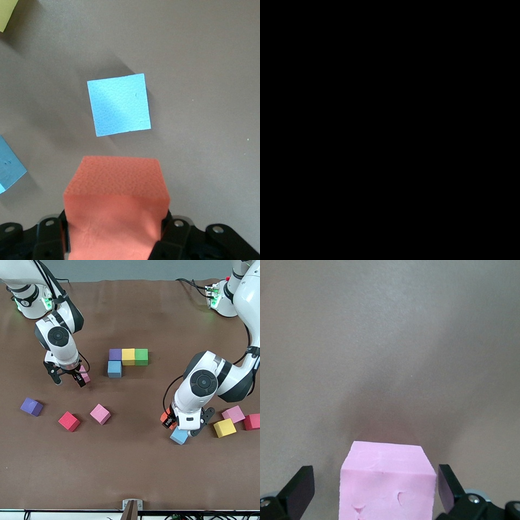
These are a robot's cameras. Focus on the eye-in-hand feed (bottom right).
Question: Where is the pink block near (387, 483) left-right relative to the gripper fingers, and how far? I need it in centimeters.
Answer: 0.9 cm right.

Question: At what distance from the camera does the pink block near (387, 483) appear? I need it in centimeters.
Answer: Roughly 13.3 cm from the viewpoint.

